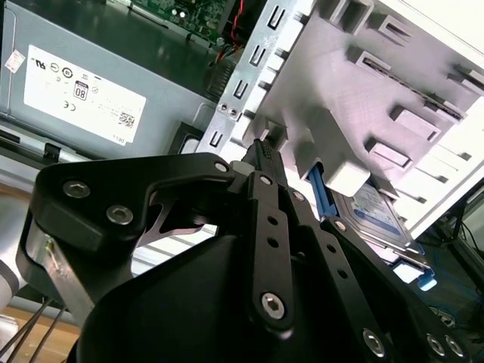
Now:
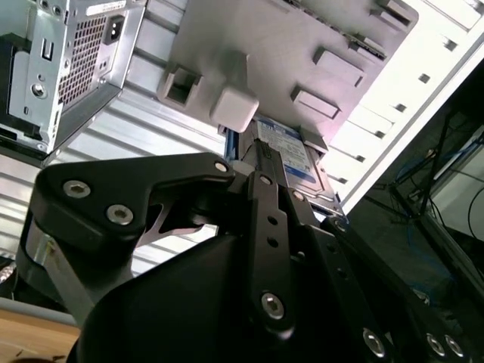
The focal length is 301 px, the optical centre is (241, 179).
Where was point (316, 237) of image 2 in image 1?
on the gripper
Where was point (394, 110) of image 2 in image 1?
[459, 158]
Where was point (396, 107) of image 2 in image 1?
[461, 156]
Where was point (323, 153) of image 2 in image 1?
[394, 199]
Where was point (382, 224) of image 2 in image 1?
hidden
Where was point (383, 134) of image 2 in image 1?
[445, 179]
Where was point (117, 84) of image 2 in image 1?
hidden
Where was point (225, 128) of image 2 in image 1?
[306, 175]
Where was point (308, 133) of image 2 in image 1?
[379, 179]
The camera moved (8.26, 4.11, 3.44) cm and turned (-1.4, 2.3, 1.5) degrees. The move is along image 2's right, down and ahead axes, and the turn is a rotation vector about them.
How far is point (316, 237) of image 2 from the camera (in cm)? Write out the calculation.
Match in image 1: it moves with the camera, so can't triangulate
Depth by eye ≈ 9.9 cm
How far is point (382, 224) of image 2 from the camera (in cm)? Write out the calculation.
Match in image 1: hidden, so can't triangulate
Depth by eye ≈ 151.7 cm
